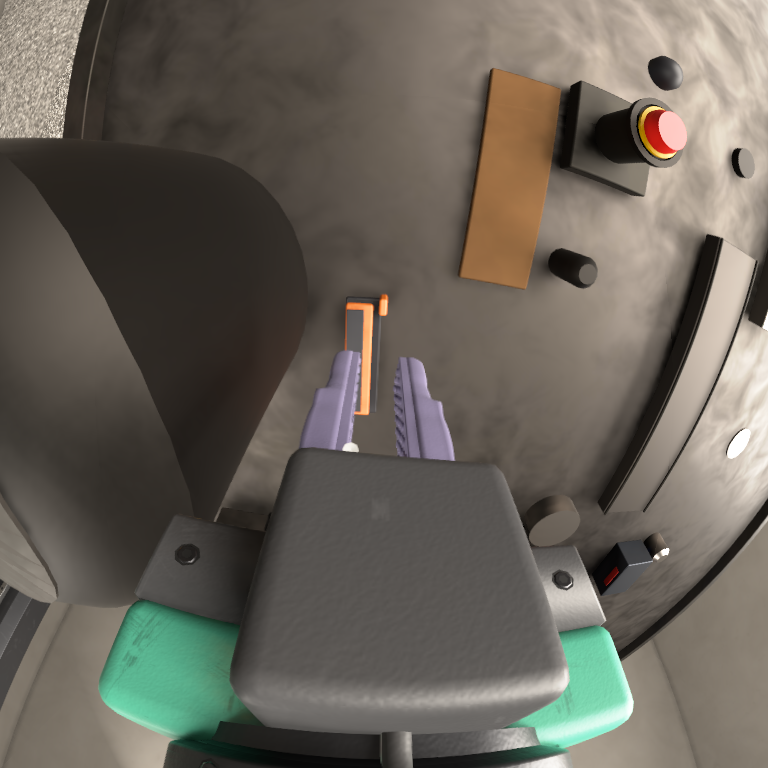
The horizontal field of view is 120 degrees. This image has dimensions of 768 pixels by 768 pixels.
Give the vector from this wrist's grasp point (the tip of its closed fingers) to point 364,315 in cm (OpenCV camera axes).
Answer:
(-1.3, -4.9, 12.3)

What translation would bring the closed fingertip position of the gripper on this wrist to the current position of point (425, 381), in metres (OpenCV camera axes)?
(0.020, 0.005, -0.021)

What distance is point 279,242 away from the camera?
0.755 ft

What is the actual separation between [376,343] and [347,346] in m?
0.026

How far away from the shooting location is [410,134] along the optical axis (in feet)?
0.773

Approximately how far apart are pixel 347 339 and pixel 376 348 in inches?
1.13

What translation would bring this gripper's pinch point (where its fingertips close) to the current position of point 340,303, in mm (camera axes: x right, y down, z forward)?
(-33, -61, 133)

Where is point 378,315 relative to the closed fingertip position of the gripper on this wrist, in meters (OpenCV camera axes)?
(-0.002, -0.050, 0.132)

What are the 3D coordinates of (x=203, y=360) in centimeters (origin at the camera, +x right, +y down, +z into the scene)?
(-6.5, -0.9, 12.2)

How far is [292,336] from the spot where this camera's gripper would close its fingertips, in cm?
11.4

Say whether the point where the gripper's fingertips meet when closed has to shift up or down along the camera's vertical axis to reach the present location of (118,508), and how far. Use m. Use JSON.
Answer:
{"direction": "down", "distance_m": 0.045}

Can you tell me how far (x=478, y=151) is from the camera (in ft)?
0.789

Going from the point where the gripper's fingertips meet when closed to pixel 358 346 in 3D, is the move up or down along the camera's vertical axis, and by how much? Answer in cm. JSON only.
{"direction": "up", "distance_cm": 2.5}

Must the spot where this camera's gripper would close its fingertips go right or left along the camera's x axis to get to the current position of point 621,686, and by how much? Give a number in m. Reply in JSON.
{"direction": "right", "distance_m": 0.040}

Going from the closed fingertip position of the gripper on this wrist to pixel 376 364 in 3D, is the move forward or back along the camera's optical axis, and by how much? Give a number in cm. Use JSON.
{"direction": "forward", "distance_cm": 15.3}

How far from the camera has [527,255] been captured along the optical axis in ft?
0.892

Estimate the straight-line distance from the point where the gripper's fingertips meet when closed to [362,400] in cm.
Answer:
16.2

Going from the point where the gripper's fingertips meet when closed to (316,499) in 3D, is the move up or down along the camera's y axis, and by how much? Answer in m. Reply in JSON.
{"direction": "down", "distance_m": 0.020}

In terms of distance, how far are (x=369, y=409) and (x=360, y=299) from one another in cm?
10.5

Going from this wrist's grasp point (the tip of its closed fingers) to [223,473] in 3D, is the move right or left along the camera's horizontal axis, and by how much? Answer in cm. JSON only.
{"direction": "left", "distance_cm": 6.6}
